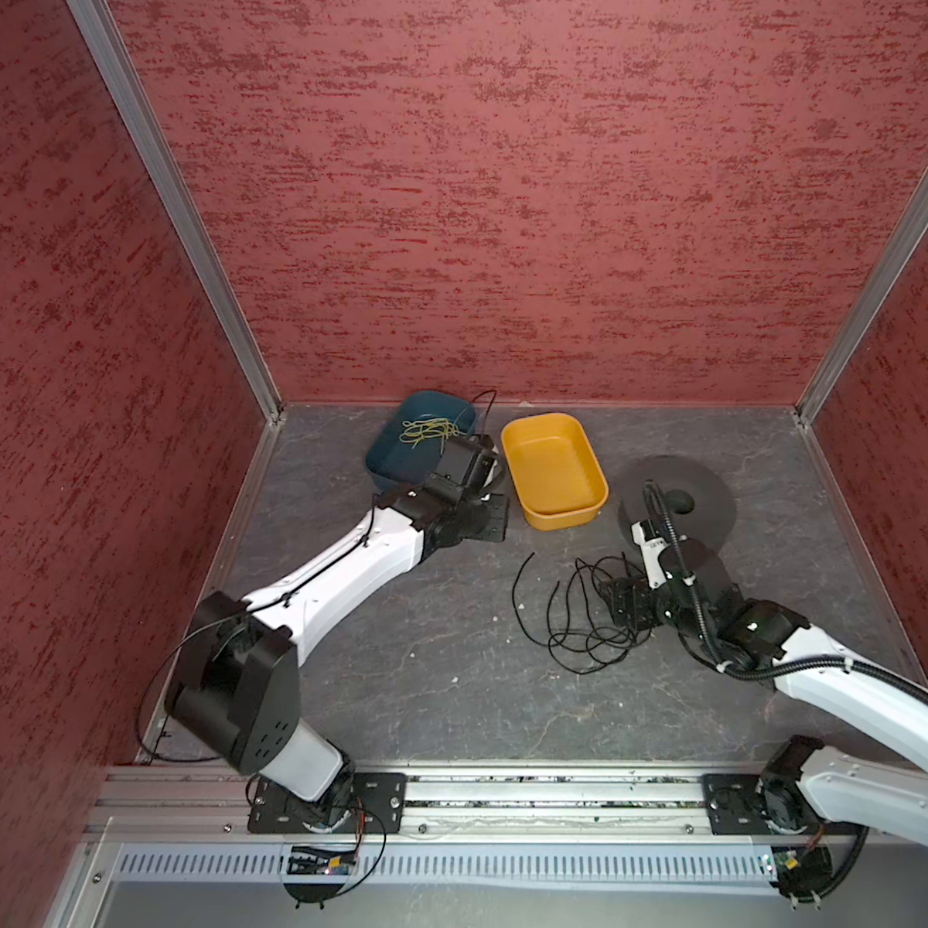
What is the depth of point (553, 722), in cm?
83.2
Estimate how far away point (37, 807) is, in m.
0.67
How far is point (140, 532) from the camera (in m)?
0.84
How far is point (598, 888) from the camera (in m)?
0.70
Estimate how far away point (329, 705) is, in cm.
85.0
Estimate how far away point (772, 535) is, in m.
1.04
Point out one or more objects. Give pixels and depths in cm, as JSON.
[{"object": "white vented cable duct", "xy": [386, 869], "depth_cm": 72.0}]
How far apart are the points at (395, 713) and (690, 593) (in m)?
0.49
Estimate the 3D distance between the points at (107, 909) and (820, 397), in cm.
146.8
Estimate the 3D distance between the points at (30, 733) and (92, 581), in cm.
18.2
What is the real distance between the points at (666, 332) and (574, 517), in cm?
42.3
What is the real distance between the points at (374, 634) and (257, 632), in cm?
48.3
